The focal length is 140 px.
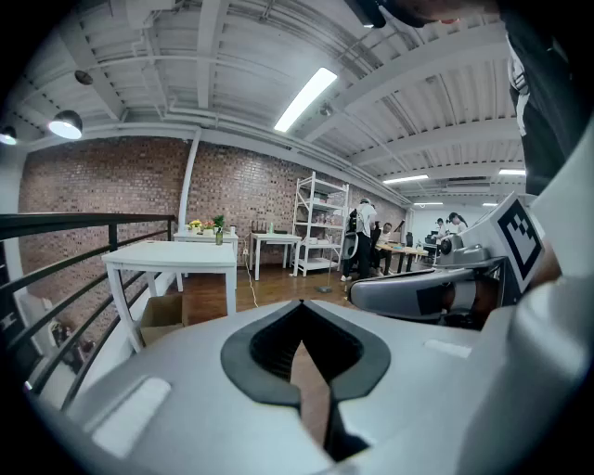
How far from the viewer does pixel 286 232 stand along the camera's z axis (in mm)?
2792

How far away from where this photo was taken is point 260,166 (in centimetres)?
239.6

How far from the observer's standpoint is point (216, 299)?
141.3 cm

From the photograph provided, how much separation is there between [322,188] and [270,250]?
1646 millimetres

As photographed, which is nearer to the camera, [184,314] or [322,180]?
[184,314]

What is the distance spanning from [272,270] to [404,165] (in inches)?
144.18

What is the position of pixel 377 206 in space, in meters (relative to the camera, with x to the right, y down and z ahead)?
(2.744, -1.006, 4.494)

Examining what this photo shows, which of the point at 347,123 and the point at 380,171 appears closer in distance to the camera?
the point at 347,123

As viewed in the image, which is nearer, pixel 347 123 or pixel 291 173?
pixel 347 123

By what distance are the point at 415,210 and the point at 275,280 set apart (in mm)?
5893

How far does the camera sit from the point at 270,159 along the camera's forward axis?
247.1 cm

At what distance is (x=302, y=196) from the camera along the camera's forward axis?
2.885 m

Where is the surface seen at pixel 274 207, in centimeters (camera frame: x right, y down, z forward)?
(-47.5, -53.4, 264.0)

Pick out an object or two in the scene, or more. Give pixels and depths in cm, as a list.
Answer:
- white table [172, 259]: 56.6 cm

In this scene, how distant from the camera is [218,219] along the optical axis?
161.4cm

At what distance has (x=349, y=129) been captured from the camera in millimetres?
2137

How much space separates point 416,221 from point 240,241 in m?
6.173

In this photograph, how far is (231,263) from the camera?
691 millimetres
